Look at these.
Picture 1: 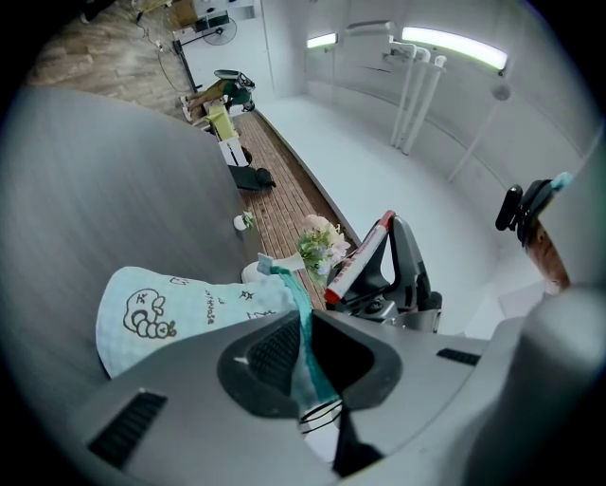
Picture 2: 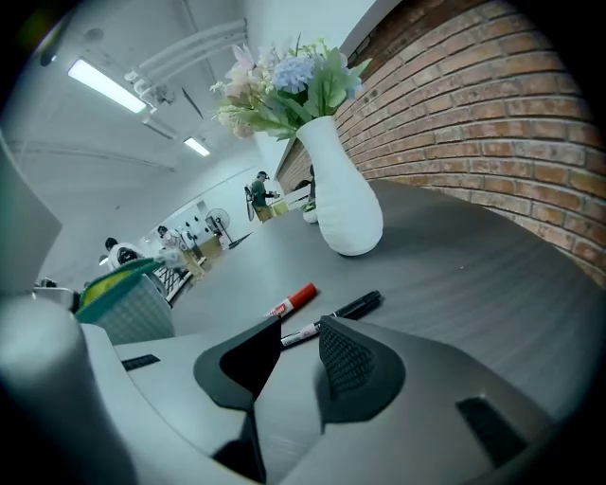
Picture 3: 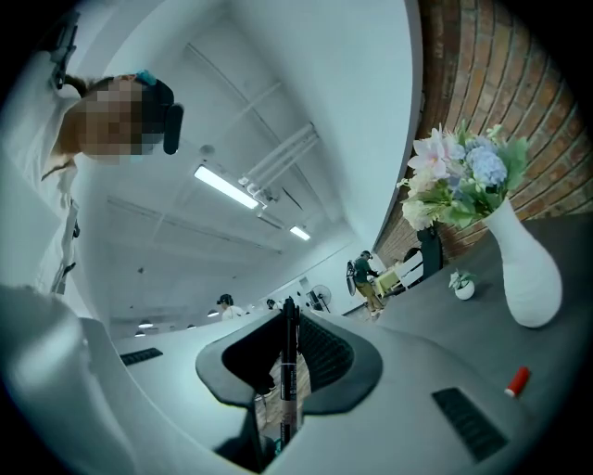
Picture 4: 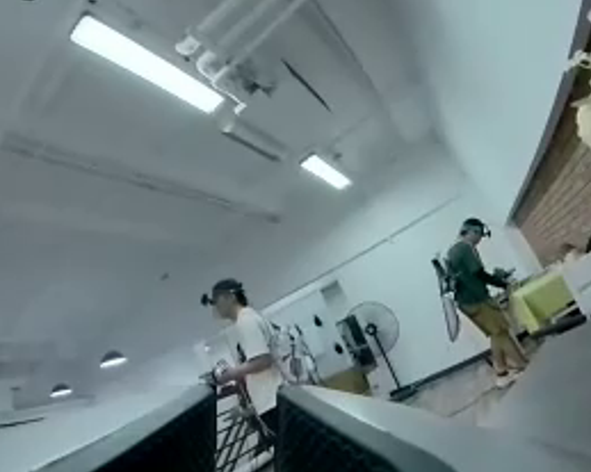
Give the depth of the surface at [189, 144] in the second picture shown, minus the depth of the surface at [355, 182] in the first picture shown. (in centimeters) 105.5 centimeters
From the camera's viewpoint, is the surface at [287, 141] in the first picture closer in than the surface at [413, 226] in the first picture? no
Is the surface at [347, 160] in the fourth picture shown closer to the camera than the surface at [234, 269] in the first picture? no
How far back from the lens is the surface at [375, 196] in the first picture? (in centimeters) approximately 116.4 centimeters
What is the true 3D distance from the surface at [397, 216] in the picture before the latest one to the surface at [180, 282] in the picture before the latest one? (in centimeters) approximately 564.1 centimeters
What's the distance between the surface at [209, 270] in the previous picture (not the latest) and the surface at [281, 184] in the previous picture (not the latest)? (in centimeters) approximately 363.2 centimeters
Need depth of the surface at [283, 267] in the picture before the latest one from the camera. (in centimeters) approximately 551.6 centimeters
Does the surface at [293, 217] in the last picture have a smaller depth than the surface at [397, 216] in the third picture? no
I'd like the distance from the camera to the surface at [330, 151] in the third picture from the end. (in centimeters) approximately 16.6 centimeters
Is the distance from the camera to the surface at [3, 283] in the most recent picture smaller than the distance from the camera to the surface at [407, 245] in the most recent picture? yes
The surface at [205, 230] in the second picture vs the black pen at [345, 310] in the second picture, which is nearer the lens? the black pen at [345, 310] in the second picture
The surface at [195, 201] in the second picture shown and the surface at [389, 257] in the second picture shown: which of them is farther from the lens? the surface at [195, 201] in the second picture shown
